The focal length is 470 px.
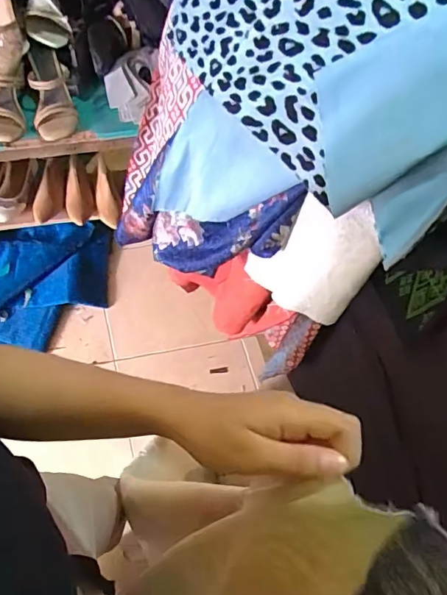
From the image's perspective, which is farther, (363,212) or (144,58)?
(144,58)

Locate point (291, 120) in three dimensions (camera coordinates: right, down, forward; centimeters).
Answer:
(7.7, -21.0, 66.0)

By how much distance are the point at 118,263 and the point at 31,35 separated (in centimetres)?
67.0

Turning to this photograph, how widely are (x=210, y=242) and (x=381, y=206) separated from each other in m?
0.30

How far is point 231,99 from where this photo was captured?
0.68 metres

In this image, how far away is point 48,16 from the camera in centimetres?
103.7

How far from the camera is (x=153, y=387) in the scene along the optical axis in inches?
12.99

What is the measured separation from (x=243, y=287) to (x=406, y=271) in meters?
0.33

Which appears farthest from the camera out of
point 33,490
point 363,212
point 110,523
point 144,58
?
point 144,58

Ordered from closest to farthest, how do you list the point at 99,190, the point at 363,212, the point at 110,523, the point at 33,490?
the point at 33,490, the point at 363,212, the point at 110,523, the point at 99,190

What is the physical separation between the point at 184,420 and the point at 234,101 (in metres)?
0.50

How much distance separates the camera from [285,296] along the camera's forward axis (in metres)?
0.81

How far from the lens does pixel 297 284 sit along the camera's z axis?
0.79 m

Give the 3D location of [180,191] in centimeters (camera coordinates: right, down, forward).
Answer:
(-7.4, -15.3, 76.6)

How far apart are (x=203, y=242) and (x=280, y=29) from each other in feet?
1.04

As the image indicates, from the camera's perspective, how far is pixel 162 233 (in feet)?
2.94

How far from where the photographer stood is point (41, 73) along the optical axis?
1.07 meters

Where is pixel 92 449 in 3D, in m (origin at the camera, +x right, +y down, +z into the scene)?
(-0.359, 0.420, 1.197)

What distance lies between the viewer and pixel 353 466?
277 mm

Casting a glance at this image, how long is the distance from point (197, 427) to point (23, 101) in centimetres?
101.8

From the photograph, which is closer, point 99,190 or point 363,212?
point 363,212

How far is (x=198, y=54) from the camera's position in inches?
29.45
